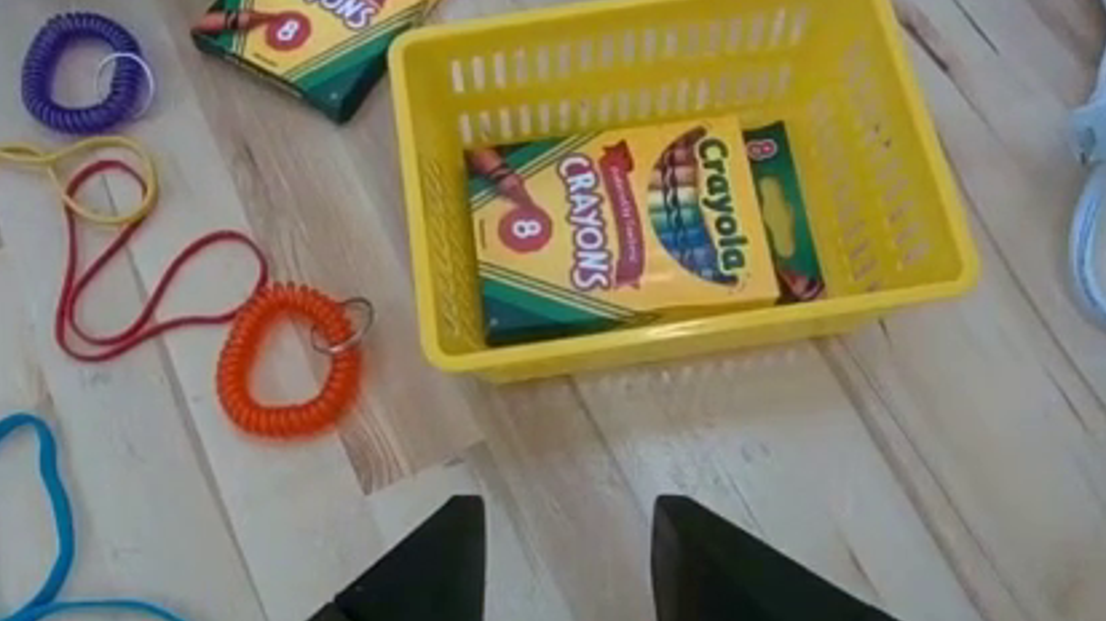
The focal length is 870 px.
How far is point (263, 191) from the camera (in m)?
0.323
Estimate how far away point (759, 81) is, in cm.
29.9
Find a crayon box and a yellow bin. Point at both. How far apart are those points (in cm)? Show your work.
Crayon box: pixel (641, 202), depth ≈ 29.5 cm
Yellow bin: pixel (429, 113), depth ≈ 28.3 cm
Gap across the image ≈ 7.6 cm
Depth gap = 29.5 - 28.3 = 1.2 cm
Total distance = sqrt(gap across the image^2 + depth gap^2) = sqrt(7.6^2 + 1.2^2) = 7.7 cm
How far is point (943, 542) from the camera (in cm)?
26.9
